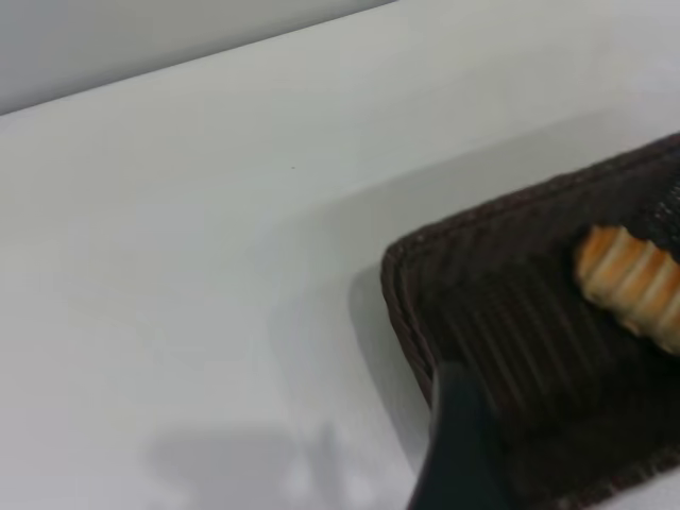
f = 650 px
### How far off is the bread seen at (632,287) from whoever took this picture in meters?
About 0.480 m.

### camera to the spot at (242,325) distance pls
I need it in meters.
About 0.497 m.

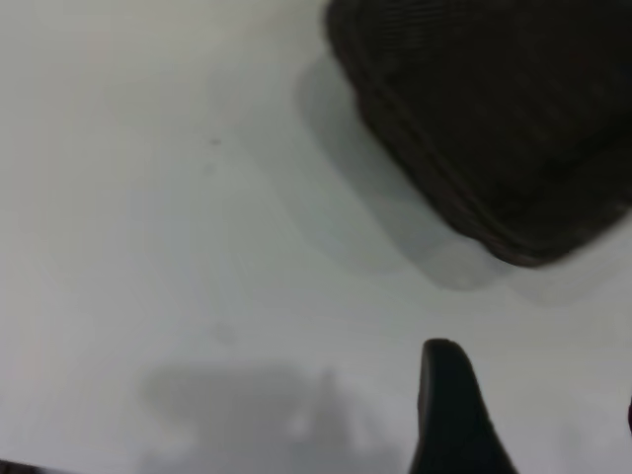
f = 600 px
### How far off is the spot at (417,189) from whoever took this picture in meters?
About 0.431 m.

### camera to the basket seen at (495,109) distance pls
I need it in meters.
About 0.447 m.

